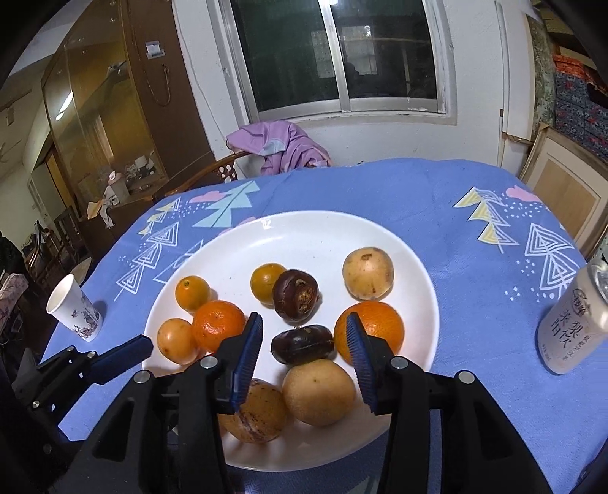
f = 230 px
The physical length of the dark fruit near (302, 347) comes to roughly 41 mm.
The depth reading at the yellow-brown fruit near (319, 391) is 119 mm.
